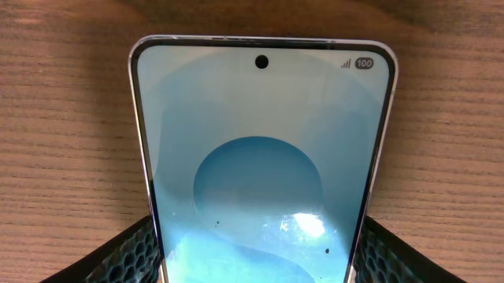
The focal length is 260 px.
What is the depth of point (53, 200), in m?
0.091
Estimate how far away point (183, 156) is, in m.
0.076
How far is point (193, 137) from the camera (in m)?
0.073
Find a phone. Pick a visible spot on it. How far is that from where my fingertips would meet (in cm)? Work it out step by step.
Where the fingertips would meet: at (251, 232), depth ≈ 9.5 cm
Phone: at (263, 108), depth ≈ 7.0 cm
Ahead = object depth - fingertip depth = 7.0 - 9.5 = -2.5 cm
Right of the fingertips ≈ 0.4 cm
Down from the fingertips ≈ -4.3 cm
Straight-line distance = sqrt(ahead^2 + right^2 + down^2) = sqrt((-2.5)^2 + 0.4^2 + (-4.3)^2) = 5.0 cm
